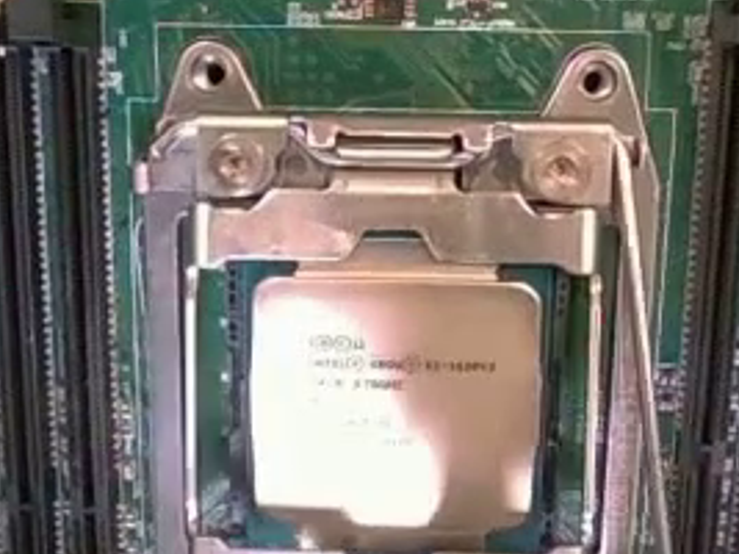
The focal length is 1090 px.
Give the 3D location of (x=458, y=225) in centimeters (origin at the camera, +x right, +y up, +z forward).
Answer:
(1.3, 0.7, 15.6)

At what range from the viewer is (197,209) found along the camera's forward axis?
15.7cm

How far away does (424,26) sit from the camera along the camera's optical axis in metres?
0.16

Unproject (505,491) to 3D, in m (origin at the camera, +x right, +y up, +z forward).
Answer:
(0.020, -0.032, 0.162)

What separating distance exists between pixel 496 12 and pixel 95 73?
0.06 m

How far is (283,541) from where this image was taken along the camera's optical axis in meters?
0.17

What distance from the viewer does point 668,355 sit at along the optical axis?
0.16m

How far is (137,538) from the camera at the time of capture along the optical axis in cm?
17.5

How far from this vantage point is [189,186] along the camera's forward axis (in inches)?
6.28

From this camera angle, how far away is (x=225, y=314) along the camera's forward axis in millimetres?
162

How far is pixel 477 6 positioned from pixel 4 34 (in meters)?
0.07

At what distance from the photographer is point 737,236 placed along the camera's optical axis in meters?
0.16

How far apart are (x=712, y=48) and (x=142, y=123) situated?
8.3cm

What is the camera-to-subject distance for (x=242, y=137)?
0.509 ft

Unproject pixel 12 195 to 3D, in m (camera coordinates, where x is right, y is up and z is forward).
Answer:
(-0.052, 0.012, 0.161)

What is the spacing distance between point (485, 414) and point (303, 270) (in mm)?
34

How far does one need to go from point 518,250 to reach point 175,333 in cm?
5.3

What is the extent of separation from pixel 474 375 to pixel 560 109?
0.132ft
